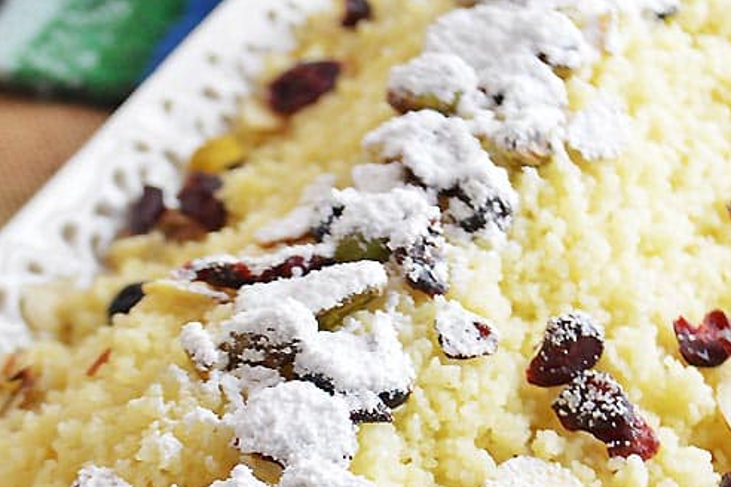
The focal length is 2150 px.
Please tell me how long the dried cranberry located at (x=257, y=267) is.
[A] 1.9 cm
[B] 3.9 cm
[C] 7.9 cm
A
